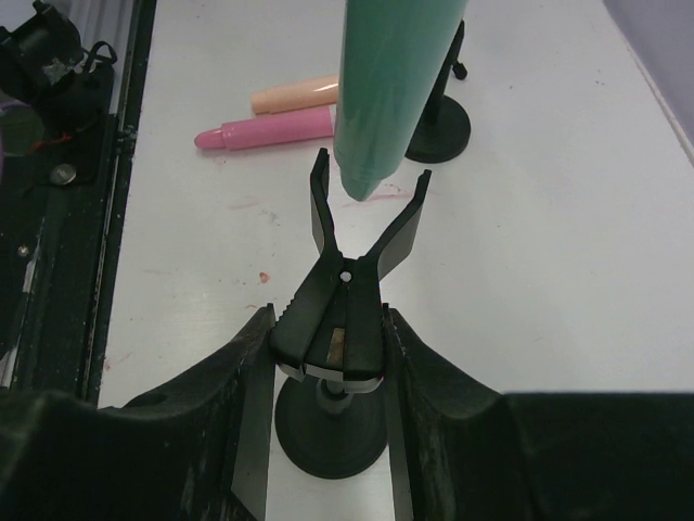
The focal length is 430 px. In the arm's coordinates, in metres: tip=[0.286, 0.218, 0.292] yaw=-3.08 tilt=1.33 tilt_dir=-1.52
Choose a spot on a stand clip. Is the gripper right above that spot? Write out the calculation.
Stand clip: at (335, 309)
Spot straight below the gripper: (332, 319)
Error right in the image ≈ 0.001 m
Error up in the image ≈ -0.004 m
Image right, in the arm's axes = (cos(yaw), sin(yaw)) = (cos(-3.08), sin(-3.08)) = (-0.998, -0.062)
Image up, in the arm's axes = (-sin(yaw), cos(yaw)) = (0.062, -0.998)
Move = error right × image right + error up × image up = 0.001 × (-0.998, -0.062) + (-0.004) × (0.062, -0.998) = (-0.001, 0.004) m
Goal = tip + move = (0.286, 0.218) + (-0.001, 0.004) = (0.285, 0.222) m
Distance to move = √((-0.001)² + 0.004²) = 0.004 m
Lined up (within 0.02 m)? 0.004 < 0.02, so yes
